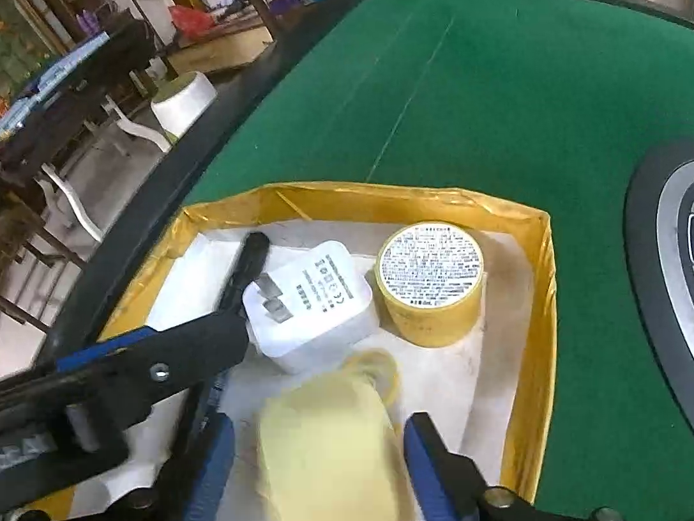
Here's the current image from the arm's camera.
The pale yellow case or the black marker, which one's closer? The pale yellow case
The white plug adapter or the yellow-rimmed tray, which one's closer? The yellow-rimmed tray
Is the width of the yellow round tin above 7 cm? No
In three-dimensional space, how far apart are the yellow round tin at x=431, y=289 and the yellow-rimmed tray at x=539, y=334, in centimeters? About 4.1 cm
